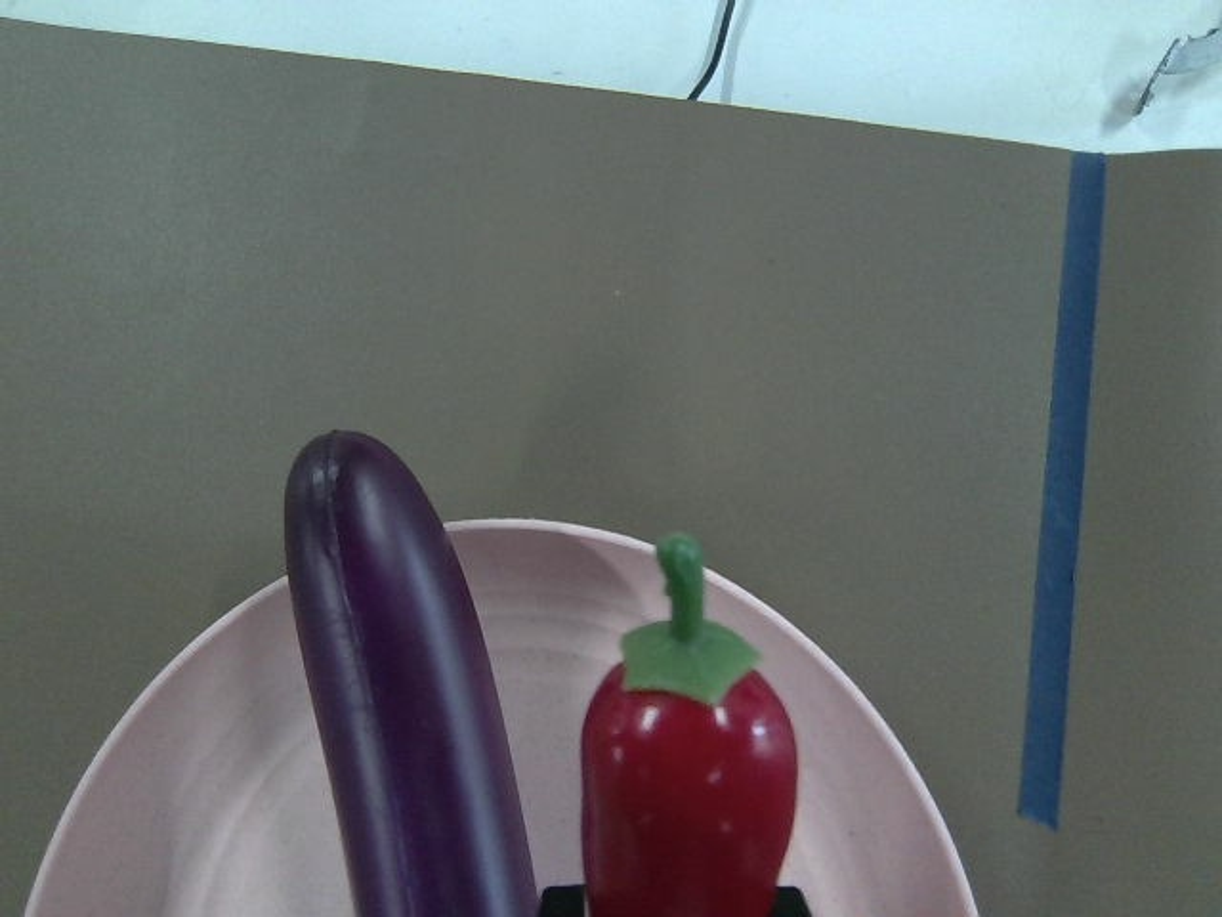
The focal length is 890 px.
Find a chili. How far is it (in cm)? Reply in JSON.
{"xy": [688, 765], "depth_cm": 14.0}
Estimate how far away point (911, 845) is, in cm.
20.9
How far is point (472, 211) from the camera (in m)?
0.28
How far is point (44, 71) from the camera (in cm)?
31.2
